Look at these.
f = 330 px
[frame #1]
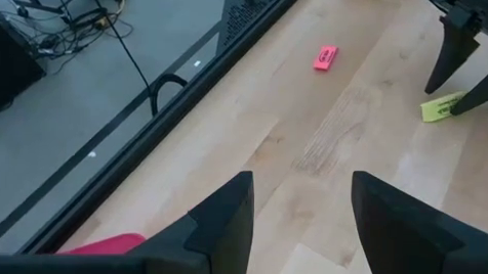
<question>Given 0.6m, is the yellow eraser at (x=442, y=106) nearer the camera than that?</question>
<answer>Yep</answer>
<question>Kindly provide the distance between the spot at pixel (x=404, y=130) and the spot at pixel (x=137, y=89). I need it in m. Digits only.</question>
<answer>1.769</answer>
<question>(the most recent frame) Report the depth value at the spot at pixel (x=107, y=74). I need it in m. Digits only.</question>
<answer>2.064</answer>
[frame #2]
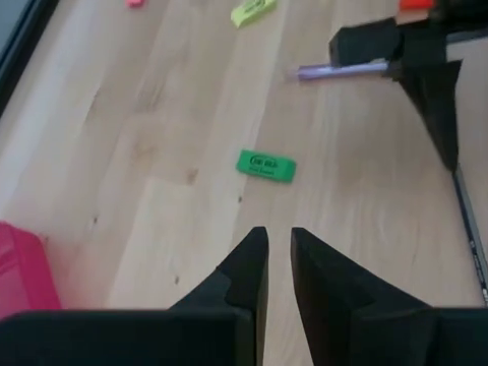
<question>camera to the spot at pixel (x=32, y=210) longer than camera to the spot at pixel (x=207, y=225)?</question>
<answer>Yep</answer>
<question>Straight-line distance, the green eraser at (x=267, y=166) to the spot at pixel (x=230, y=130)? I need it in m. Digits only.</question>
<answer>0.055</answer>
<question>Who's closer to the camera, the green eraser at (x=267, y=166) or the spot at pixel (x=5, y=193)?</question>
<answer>green eraser at (x=267, y=166)</answer>
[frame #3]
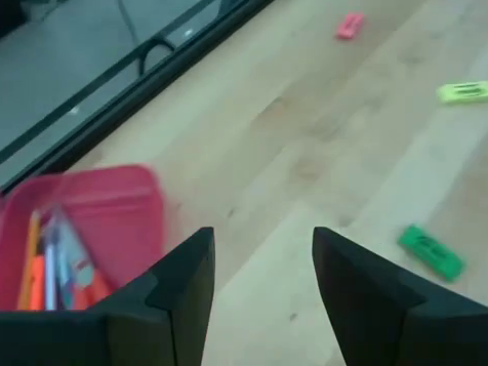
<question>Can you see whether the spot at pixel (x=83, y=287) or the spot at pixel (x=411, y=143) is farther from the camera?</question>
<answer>spot at pixel (x=411, y=143)</answer>
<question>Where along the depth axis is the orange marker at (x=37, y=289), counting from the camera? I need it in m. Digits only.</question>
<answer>0.265</answer>
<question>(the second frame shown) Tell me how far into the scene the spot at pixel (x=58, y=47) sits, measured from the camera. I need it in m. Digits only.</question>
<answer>0.395</answer>
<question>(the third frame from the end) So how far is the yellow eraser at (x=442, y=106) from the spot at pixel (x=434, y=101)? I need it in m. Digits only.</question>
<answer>0.010</answer>
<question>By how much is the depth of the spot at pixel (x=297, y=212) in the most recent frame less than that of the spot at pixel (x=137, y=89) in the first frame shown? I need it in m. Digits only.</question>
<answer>1.615</answer>
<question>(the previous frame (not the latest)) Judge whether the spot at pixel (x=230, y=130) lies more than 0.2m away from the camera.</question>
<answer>Yep</answer>
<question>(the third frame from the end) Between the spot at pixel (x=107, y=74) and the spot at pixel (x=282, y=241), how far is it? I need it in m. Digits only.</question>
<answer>2.016</answer>
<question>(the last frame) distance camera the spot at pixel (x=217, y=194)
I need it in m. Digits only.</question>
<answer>0.312</answer>
